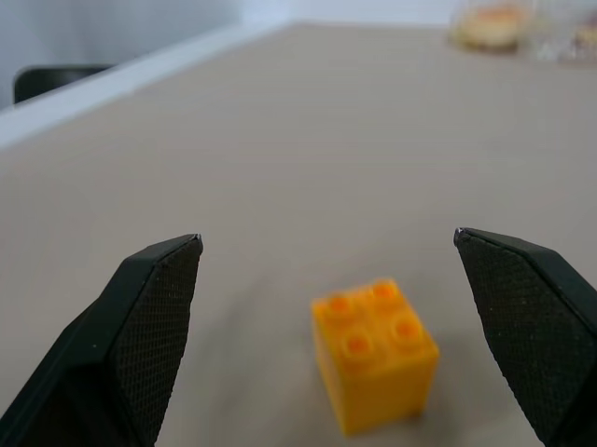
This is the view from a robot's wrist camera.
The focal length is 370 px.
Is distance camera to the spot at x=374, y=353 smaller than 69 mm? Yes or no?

no

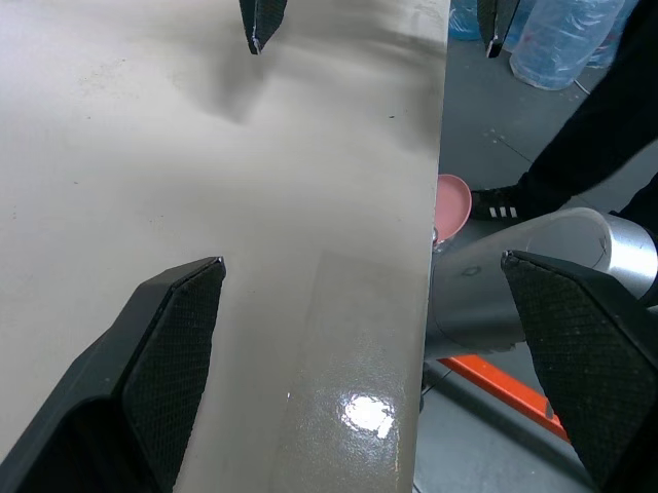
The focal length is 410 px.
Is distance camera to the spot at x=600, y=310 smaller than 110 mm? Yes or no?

yes

